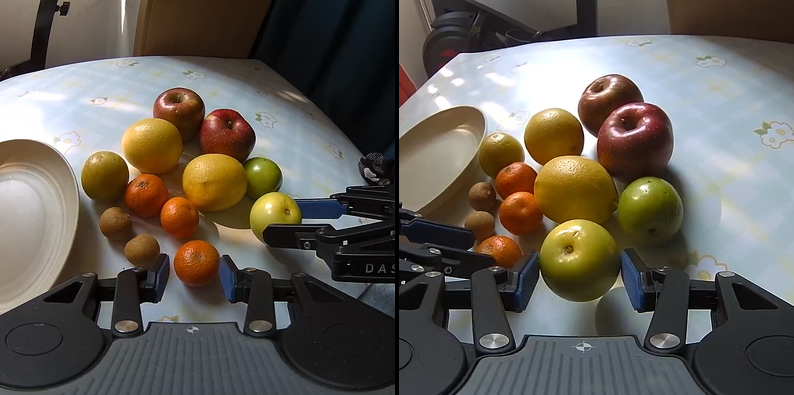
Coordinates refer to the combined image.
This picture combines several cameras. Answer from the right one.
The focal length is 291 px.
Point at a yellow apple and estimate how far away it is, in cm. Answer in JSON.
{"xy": [579, 258], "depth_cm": 13.2}
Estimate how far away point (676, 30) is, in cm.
45.3
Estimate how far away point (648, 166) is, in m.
0.208
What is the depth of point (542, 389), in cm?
4.4
